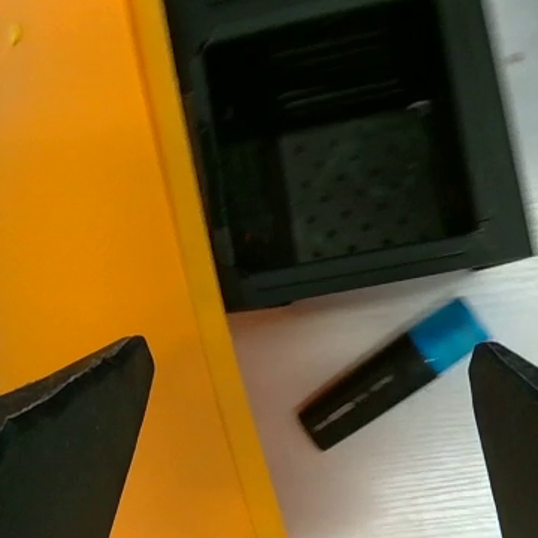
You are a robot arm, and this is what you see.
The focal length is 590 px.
Suppose the image were accidentally flipped horizontally. Would the blue-capped highlighter at (392,393) then show up to the left or right of the orange folder at (56,265)? -> left
In a photo editor, should I drag the blue-capped highlighter at (392,393) right or left to bring it horizontally closer to the orange folder at (56,265)? -> left
